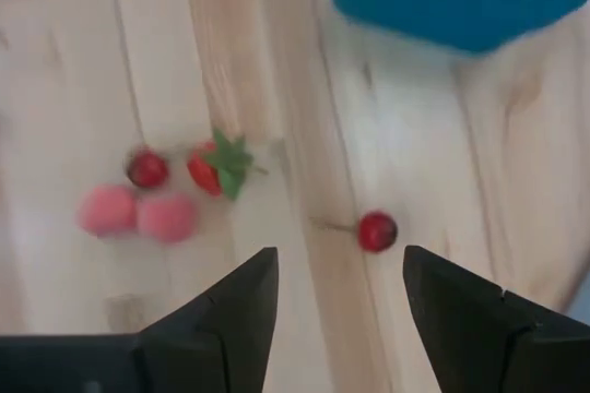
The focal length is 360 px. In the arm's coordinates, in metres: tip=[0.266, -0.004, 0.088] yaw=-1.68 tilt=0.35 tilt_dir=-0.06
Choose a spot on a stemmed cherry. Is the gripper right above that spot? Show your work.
Stemmed cherry: at (378, 231)
Where the gripper would land: (328, 227)
Error right in the picture ≈ 0.028 m
Error up in the picture ≈ -0.001 m
Picture right, in the arm's axes = (cos(yaw), sin(yaw)) = (cos(-1.68), sin(-1.68)) = (-0.109, -0.994)
Picture up, in the arm's axes = (-sin(yaw), cos(yaw)) = (0.994, -0.109)
Move = error right × picture right + error up × picture up = 0.028 × (-0.109, -0.994) + (-0.001) × (0.994, -0.109) = (-0.004, -0.028) m
Target = tip + move = (0.266, -0.004) + (-0.004, -0.028) = (0.262, -0.032) m
Length of the move = √((-0.004)² + (-0.028)²) = 0.028 m
Lined up (within 0.02 m)? 0.028 ≥ 0.02, so no
